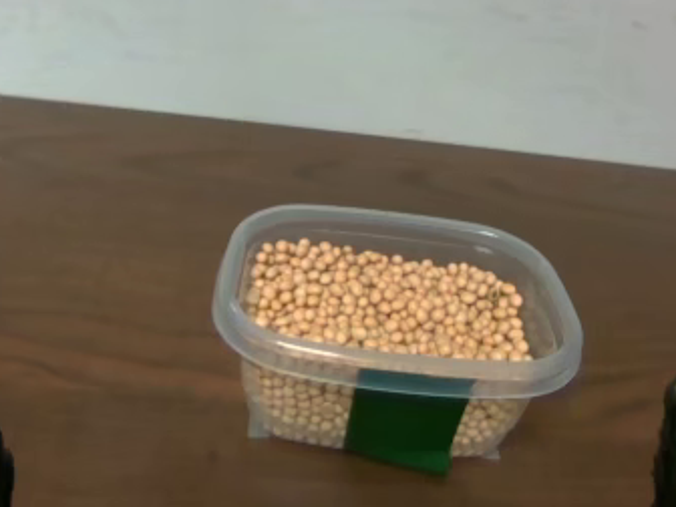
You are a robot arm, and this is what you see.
(1) Depth reading at the green label at (x=405, y=425)?
Solution: Around 279 mm.
(2) Depth reading at point (x=590, y=248)?
Solution: Around 495 mm.
(3) Depth reading at point (x=105, y=234)?
Solution: Around 428 mm.
(4) Depth reading at point (x=558, y=141)?
Solution: Around 630 mm.
(5) Depth reading at point (x=1, y=336)?
Solution: Around 336 mm.
